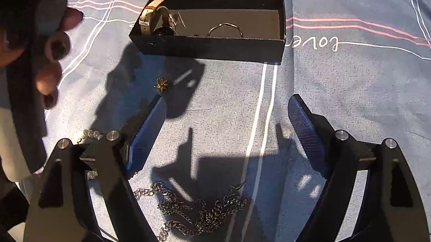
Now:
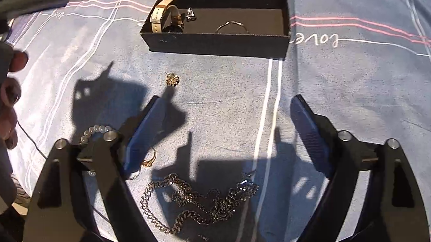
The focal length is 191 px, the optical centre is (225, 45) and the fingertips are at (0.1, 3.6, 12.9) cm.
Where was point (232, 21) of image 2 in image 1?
[226, 23]
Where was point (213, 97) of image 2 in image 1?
[202, 104]
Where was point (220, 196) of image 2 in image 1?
[205, 208]
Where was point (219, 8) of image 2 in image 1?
[213, 9]
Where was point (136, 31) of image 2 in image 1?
[127, 33]
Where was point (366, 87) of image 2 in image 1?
[368, 94]
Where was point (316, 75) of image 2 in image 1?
[314, 82]
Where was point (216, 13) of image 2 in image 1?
[209, 14]
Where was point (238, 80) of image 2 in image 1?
[229, 87]
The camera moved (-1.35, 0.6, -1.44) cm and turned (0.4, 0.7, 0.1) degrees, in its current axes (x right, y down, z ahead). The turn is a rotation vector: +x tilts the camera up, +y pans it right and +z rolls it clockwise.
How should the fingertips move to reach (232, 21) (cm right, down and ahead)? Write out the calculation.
Same point in image 1: (226, 23)
Lens distortion: small
Corrected for the turn = (226, 23) rotated by (-0.4, -0.7, -0.1) degrees = (224, 24)
Disparity in x = 224 − 232 = -8 px, too small to triangulate
Estimated depth ≈ 28.9 cm
Right of the camera = (x − centre x) × depth / focal length = (232 − 225) × 28.9 / 191 = 1.1 cm
Down from the camera = (y − centre y) × depth / focal length = (21 − 45) × 28.9 / 191 = -3.6 cm
From the fingertips = (right, down, depth) − fingertips = (1.1, -3.6, 28.9) − (0.1, 3.6, 12.9) = (1.0, -7.2, 16.0) cm
Between the fingers? no
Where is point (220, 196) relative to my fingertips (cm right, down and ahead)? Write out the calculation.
Same point in image 1: (205, 208)
Lens distortion: too large to triangulate
Estimated depth ≈ 14.0 cm
Right of the camera ≈ -0.5 cm
Down from the camera ≈ 14.4 cm
From the fingertips = (right, down, depth) − fingertips = (-0.5, 14.4, 14.0) − (0.1, 3.6, 12.9) = (-0.6, 10.8, 1.1) cm
Between the fingers? no
